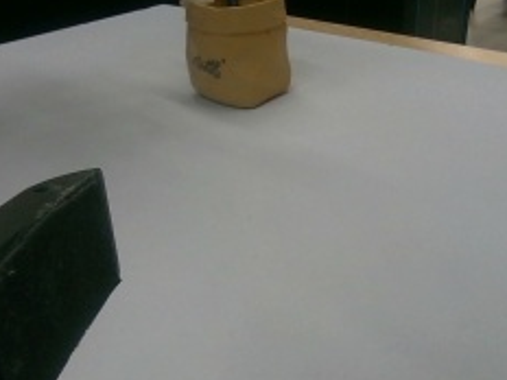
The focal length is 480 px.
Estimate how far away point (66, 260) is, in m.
0.07
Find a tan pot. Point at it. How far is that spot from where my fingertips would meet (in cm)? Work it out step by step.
Where the fingertips would meet: at (353, 224), depth ≈ 11.2 cm
Tan pot: at (237, 36), depth ≈ 34.0 cm
Ahead = object depth − fingertip depth = 34.0 − 11.2 = 22.8 cm
Right of the fingertips ≈ -6.5 cm
Down from the fingertips ≈ -12.1 cm
Distance = √(ahead² + right² + down²) = √(22.8² + (-6.5)² + (-12.1)²) = 26.6 cm
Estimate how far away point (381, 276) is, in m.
0.21
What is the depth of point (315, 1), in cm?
142.9
